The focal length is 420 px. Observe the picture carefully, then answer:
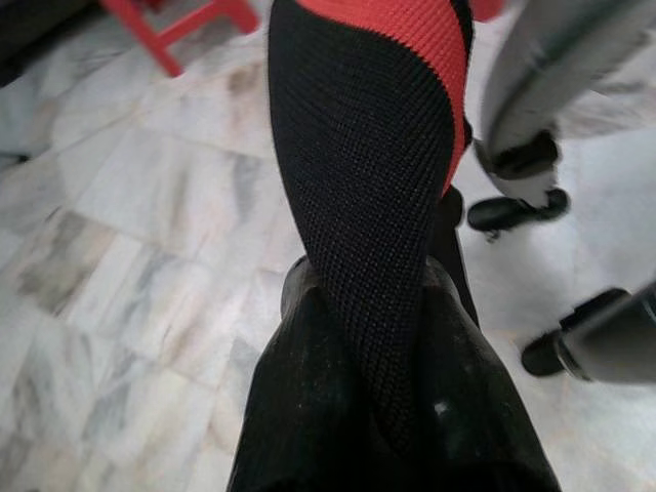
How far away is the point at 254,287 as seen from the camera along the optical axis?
1.009 meters

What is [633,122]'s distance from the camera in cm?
83.0

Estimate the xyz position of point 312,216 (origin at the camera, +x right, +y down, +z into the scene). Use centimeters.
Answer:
(-0.3, -0.4, 6.9)

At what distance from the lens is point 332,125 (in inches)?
2.65

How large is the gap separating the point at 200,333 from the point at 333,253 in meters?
1.043

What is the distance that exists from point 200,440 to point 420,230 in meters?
1.066

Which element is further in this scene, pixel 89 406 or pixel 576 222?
pixel 89 406

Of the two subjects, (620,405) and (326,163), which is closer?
(326,163)

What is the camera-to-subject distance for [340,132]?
66 mm

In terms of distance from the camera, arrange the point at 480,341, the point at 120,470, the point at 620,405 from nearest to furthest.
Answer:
1. the point at 480,341
2. the point at 620,405
3. the point at 120,470

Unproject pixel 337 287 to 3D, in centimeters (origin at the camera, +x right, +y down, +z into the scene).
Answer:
(0.1, 0.7, 6.2)

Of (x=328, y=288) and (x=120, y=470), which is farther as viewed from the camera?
(x=120, y=470)

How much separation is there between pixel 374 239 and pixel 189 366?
1.067 metres

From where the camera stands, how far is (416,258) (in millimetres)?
64

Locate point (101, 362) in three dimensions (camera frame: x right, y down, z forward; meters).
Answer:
(-0.616, 0.320, 1.109)

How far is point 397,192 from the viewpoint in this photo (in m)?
0.063

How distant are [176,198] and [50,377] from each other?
0.618m

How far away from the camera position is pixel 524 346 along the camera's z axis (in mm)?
780

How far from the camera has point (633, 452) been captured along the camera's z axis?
0.698m

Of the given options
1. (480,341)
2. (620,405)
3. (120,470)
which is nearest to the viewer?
(480,341)

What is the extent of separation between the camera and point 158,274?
1108 mm

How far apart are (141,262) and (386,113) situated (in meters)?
1.195

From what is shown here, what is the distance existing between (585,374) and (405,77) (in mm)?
529
